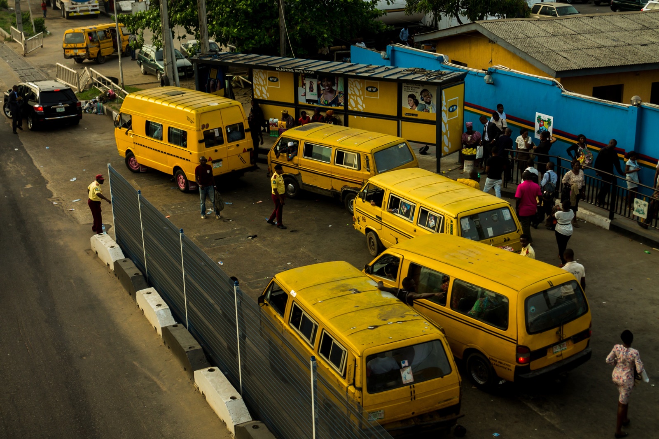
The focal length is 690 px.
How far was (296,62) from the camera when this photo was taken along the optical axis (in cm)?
2255

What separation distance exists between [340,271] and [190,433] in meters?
3.08

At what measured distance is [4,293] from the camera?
13422mm

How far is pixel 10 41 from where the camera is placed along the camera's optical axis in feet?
159

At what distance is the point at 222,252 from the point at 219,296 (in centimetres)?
649

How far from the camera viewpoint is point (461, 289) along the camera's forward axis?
9.98m

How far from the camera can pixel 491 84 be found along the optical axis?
21703 mm

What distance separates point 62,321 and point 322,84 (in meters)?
12.2

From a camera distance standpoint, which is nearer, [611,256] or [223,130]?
[611,256]

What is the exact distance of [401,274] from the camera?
35.8ft

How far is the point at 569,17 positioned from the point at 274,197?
14.2m

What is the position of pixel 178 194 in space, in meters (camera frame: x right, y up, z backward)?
(-4.34, 0.72, -19.86)

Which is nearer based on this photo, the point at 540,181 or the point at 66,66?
the point at 540,181

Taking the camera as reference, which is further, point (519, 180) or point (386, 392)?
point (519, 180)

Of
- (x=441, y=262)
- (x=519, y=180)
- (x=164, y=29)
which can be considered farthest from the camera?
(x=164, y=29)

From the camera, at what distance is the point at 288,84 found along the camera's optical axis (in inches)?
892

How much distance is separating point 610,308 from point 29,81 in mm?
31340

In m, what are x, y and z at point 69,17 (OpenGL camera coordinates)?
(-20.52, 15.96, -54.41)

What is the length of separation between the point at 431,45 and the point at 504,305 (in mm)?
20585

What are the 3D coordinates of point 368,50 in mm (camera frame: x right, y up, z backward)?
(1676, 7271, -29688)

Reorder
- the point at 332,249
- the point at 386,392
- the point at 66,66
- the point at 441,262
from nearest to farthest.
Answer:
the point at 386,392 < the point at 441,262 < the point at 332,249 < the point at 66,66

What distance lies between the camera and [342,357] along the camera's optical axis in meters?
8.23

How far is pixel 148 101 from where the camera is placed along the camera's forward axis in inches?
791
